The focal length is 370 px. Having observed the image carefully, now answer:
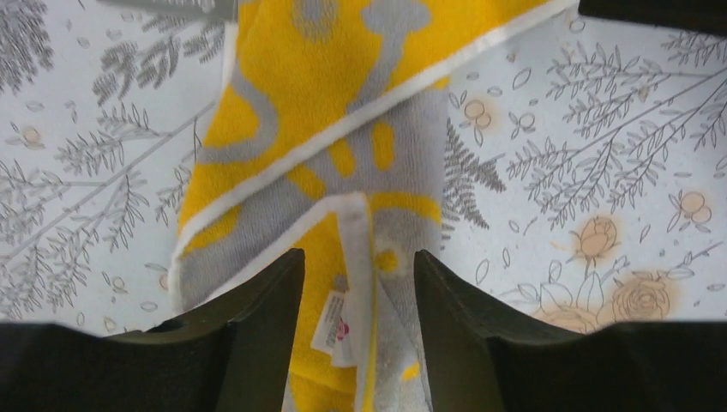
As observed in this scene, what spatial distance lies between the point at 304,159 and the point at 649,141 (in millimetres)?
155

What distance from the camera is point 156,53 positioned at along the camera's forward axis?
16.7 centimetres

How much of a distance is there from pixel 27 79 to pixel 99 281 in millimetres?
101

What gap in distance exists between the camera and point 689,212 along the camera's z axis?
0.166 meters

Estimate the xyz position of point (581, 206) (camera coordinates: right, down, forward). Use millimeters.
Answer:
(100, -1, 168)

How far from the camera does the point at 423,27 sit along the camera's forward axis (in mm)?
157

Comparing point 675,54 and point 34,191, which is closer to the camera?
point 675,54

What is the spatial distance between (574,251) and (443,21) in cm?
12.0

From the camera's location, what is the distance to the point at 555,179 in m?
0.167

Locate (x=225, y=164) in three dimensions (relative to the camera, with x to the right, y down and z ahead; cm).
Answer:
(-6.4, -2.0, 16.8)

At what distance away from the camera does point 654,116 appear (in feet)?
0.529

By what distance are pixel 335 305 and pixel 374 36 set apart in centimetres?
12.1

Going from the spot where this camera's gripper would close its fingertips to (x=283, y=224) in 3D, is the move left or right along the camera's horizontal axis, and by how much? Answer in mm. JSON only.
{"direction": "left", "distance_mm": 36}

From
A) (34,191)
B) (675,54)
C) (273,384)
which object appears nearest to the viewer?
(273,384)

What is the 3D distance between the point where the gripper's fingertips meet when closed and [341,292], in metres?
0.030

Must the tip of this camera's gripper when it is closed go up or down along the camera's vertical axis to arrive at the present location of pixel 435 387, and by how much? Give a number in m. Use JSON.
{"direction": "down", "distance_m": 0.033}

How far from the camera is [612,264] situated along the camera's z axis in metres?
0.171

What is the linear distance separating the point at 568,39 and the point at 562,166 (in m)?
0.054

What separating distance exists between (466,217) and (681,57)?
0.374 feet

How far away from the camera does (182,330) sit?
7.1 cm

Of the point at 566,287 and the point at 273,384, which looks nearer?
the point at 273,384

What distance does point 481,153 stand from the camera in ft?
0.548

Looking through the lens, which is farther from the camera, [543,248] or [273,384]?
[543,248]

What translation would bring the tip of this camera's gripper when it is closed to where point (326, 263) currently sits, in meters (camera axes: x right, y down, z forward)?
(-0.015, 0.005, 0.020)

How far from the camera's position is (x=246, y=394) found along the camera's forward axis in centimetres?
7.9

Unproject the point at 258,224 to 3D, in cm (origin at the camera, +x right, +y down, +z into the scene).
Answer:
(-5.1, 0.7, 17.6)

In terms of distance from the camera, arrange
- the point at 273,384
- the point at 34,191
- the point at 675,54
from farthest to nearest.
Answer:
the point at 34,191, the point at 675,54, the point at 273,384
